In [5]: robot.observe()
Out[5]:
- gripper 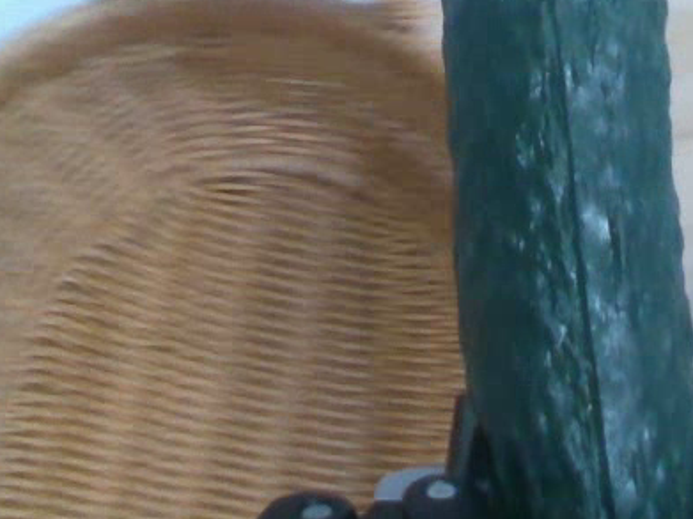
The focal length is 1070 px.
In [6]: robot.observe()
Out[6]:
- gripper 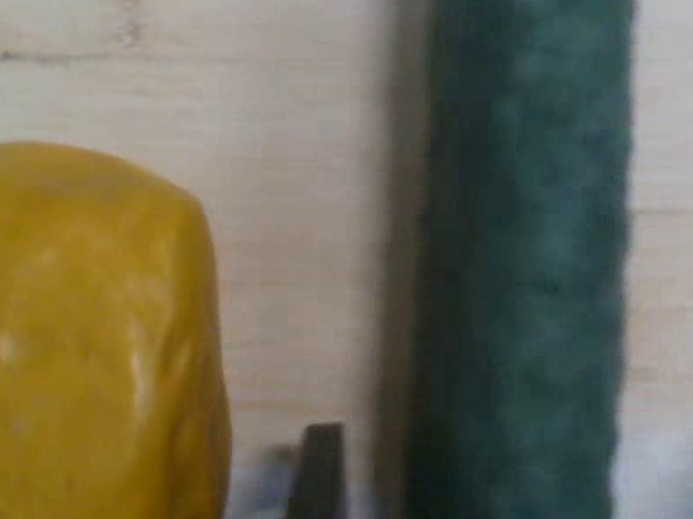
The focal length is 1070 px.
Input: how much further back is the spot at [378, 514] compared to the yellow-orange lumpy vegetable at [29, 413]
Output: 37 mm
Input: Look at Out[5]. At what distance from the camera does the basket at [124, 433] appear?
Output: 396 mm
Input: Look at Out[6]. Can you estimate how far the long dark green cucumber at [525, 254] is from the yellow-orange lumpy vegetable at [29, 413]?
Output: 84 mm
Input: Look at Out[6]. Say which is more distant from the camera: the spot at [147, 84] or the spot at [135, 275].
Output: the spot at [147, 84]
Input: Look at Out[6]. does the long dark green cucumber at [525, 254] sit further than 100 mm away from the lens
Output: yes
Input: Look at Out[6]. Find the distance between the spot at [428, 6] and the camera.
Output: 224 mm
